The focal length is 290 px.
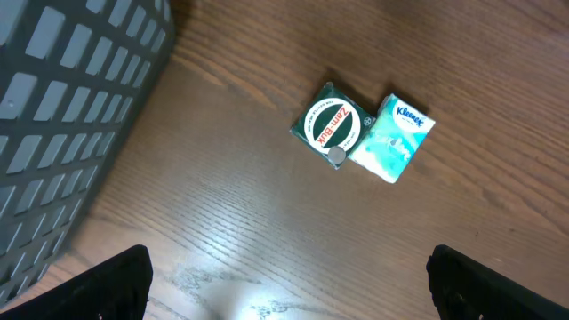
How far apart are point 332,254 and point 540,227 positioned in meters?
0.229

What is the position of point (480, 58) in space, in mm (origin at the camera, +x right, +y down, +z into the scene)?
(206, -109, 303)

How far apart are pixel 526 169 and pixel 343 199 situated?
0.200 m

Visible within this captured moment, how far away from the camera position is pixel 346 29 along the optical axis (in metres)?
0.304

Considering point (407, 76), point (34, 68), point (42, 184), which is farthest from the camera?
point (407, 76)

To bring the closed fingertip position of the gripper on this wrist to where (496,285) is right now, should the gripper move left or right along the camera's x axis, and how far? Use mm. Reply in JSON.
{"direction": "right", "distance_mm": 50}

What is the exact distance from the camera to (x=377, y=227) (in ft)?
1.035

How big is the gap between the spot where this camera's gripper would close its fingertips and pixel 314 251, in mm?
235

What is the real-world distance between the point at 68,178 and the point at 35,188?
0.035 metres

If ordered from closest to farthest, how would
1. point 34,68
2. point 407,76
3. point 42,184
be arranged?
1. point 34,68
2. point 42,184
3. point 407,76

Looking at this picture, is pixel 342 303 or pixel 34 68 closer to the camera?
pixel 34 68

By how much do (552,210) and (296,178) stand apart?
28.0 cm

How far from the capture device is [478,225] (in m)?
0.313

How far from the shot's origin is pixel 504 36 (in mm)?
301

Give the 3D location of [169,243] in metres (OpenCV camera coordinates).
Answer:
(-0.131, 0.092, 0.321)

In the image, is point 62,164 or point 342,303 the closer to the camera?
point 62,164

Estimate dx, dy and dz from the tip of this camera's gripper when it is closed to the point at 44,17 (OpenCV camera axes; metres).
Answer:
(-0.115, -0.103, 0.042)

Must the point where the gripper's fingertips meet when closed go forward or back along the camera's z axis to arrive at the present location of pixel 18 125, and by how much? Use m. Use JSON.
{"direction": "forward", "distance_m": 0.061}

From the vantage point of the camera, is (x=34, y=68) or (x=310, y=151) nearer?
(x=34, y=68)

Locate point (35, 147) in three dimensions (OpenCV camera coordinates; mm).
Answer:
(-157, -8, 179)

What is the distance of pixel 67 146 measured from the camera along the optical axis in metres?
0.209

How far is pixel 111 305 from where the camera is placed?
0.265 feet

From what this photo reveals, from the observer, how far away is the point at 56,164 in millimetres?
210

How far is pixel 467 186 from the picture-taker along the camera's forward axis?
0.311 meters

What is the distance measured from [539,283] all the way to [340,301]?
22.0 cm

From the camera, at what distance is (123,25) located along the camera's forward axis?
19.7 centimetres

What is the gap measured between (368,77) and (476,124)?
127mm
